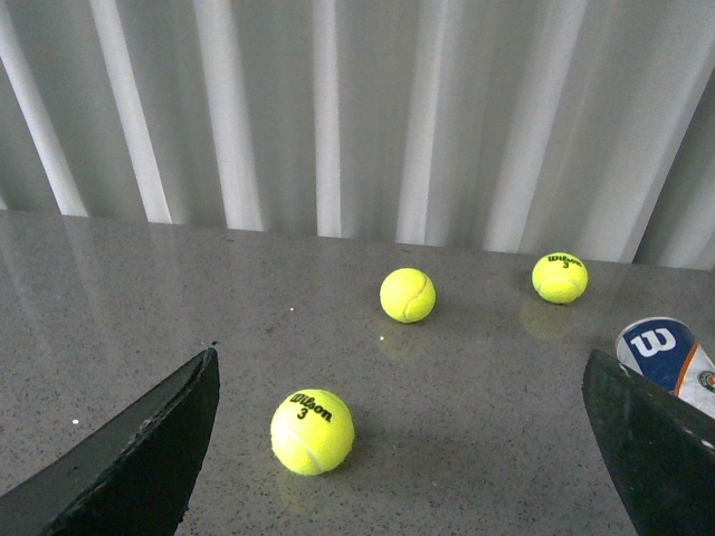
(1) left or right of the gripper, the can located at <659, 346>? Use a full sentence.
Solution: The side of the gripper that the can located at <659, 346> is on is the right.
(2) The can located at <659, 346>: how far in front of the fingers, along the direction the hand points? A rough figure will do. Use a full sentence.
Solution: Looking down the gripper's axis, the fingertips are behind the can located at <659, 346> by 22 cm.
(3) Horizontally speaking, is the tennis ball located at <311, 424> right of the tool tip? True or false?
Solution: False.
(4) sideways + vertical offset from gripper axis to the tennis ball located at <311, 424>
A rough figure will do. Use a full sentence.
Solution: The in-plane displacement from the gripper axis to the tennis ball located at <311, 424> amounts to 4 cm to the left and 21 cm down.
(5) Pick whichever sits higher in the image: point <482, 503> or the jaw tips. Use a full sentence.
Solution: The jaw tips are higher in the image.
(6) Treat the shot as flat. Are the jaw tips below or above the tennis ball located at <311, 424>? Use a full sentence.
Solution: In the shot, the jaw tips are above the tennis ball located at <311, 424>.
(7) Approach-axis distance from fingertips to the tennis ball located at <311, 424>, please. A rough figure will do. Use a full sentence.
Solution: For the fingertips to be even with the tennis ball located at <311, 424>, the arm must advance 17 cm.
